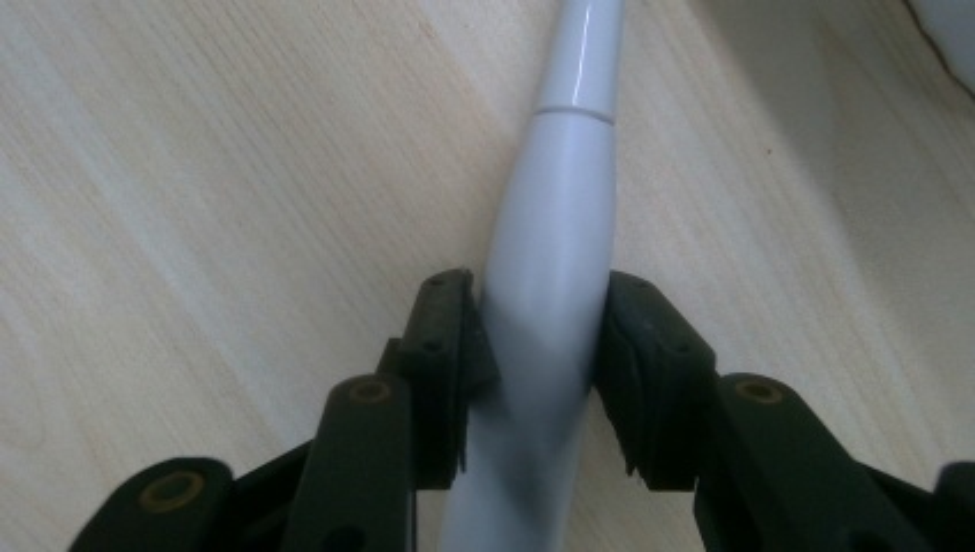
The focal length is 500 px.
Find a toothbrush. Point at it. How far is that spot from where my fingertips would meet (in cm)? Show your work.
Where the fingertips would meet: pixel (526, 305), depth ≈ 11.2 cm
Toothbrush: pixel (546, 279), depth ≈ 8.2 cm
Ahead = object depth − fingertip depth = 8.2 − 11.2 = -3.0 cm
Right of the fingertips ≈ 0.1 cm
Down from the fingertips ≈ -0.6 cm
Distance = √(ahead² + right² + down²) = √((-3.0)² + 0.1² + (-0.6)²) = 3.1 cm
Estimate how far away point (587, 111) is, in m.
0.083
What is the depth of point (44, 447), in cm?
11.8
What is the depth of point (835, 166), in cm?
11.1
